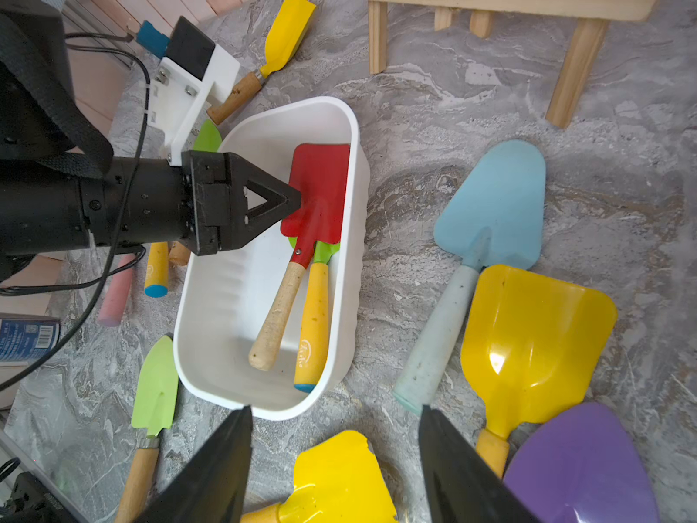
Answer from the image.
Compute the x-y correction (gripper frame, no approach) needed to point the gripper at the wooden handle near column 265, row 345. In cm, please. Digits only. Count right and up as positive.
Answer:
-6.0, -7.9
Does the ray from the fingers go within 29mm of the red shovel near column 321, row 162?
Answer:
no
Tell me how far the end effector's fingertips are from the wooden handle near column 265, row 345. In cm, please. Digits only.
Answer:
15.7
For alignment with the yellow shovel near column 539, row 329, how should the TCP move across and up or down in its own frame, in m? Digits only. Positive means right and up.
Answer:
+0.130, -0.036
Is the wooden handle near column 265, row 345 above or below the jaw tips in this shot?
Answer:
above
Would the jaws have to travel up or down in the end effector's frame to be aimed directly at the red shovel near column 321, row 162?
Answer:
up
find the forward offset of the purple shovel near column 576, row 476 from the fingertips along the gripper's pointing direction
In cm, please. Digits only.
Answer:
3.6
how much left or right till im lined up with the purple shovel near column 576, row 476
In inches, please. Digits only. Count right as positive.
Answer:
+5.4
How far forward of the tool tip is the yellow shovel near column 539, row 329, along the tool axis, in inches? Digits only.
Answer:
3.5
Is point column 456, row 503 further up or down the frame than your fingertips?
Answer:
down
